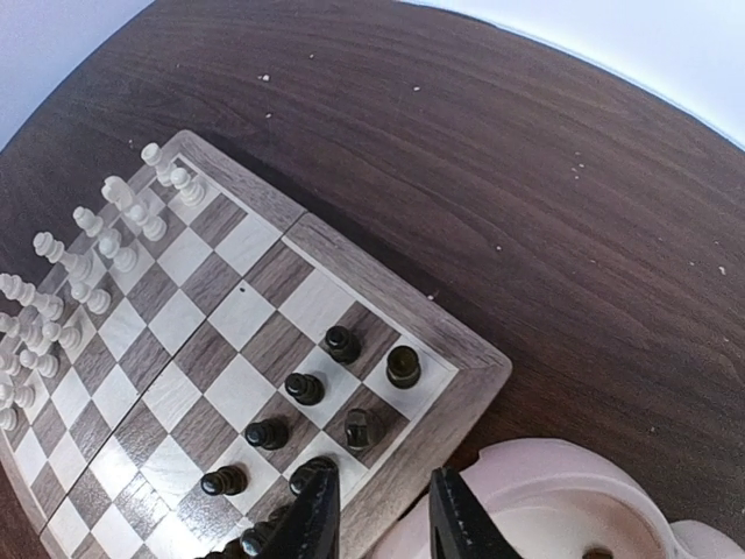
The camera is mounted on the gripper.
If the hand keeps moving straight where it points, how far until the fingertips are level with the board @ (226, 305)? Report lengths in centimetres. 12.0 cm
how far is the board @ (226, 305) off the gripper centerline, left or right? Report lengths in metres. 0.085 m to the left
